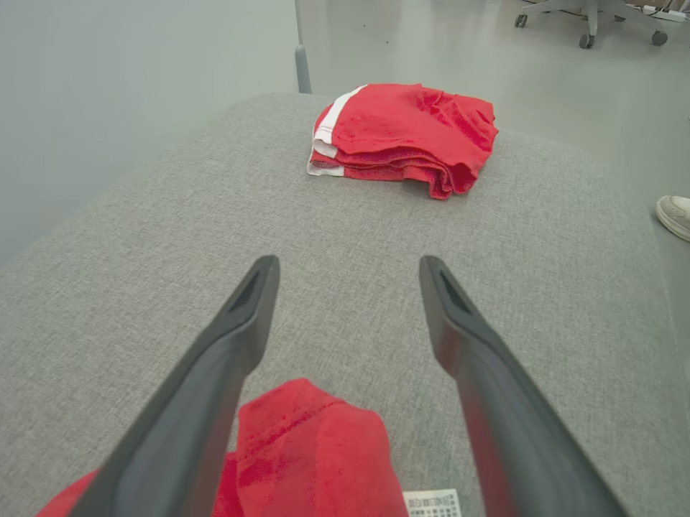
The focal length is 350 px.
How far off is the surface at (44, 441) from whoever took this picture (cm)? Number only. 16.6
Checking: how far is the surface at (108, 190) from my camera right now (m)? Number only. 0.334
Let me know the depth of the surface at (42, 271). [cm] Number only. 25.4
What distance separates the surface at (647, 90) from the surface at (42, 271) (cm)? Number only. 185.9
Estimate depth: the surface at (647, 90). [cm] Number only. 129.9
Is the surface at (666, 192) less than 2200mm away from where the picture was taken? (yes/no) yes
